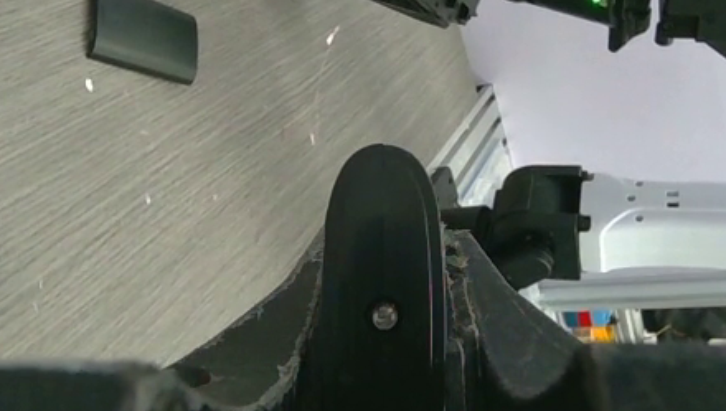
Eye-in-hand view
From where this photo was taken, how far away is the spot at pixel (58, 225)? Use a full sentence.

From the look of it, the spot at pixel (58, 225) is 31.3 cm from the camera.

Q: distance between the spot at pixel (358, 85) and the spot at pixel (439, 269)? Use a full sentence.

As the crow flies, the spot at pixel (358, 85) to the spot at pixel (439, 269) is 48.3 cm.

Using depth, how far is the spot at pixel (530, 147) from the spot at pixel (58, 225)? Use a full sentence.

The spot at pixel (530, 147) and the spot at pixel (58, 225) are 65.5 cm apart.

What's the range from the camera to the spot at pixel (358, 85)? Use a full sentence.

In camera coordinates, the spot at pixel (358, 85) has a depth of 55.9 cm.

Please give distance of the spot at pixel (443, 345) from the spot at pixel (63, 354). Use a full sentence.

The distance separating the spot at pixel (443, 345) and the spot at pixel (63, 354) is roughly 26.5 cm.

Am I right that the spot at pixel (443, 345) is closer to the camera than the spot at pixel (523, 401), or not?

No.

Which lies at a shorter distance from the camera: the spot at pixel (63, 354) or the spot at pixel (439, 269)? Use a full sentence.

From the camera's viewpoint, the closer of the spot at pixel (63, 354) and the spot at pixel (439, 269) is the spot at pixel (439, 269).

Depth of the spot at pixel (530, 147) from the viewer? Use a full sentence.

Along the camera's viewing axis, the spot at pixel (530, 147) is 86.8 cm out.

